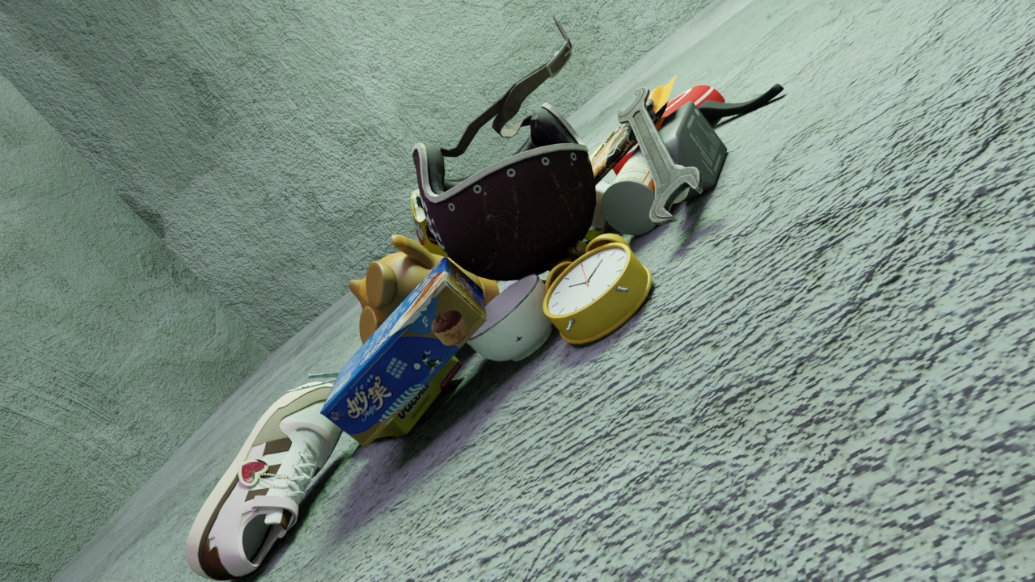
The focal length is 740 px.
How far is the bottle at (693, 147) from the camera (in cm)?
90.6
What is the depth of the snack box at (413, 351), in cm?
87.7
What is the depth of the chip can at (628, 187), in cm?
98.8
